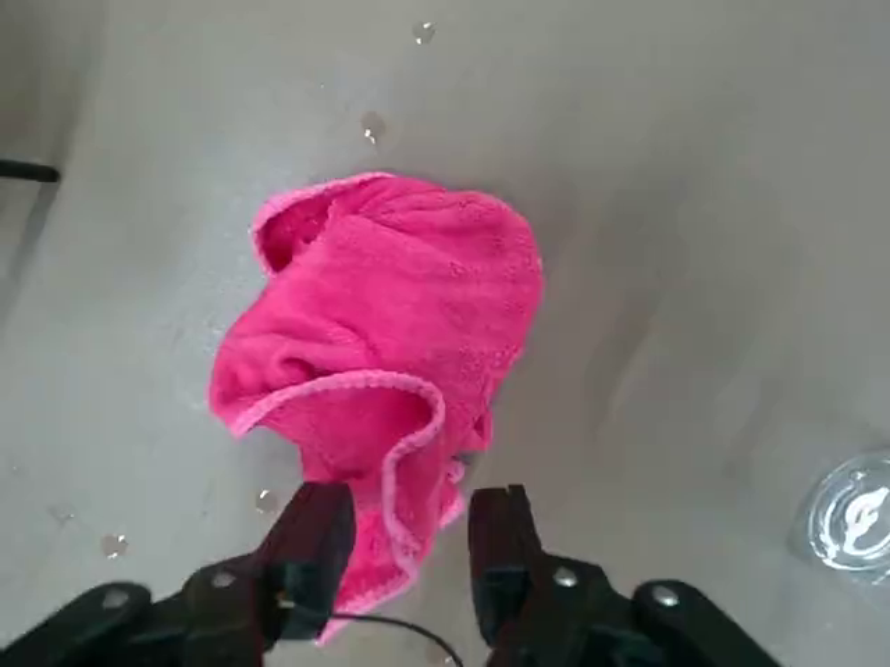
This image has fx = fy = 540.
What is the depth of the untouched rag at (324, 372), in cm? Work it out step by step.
Real size ≈ 9.5 cm
Edge pixels: (225, 337), (490, 430)
Apparent size = √((490 - 225)² + (430 - 337)²) = 281 px
Depth = focal length × real size / apparent size = 540 × 9.5 / 281 = 18.3 cm
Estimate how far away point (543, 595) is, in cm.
9.4
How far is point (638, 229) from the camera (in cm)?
20.5
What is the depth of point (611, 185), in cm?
20.1
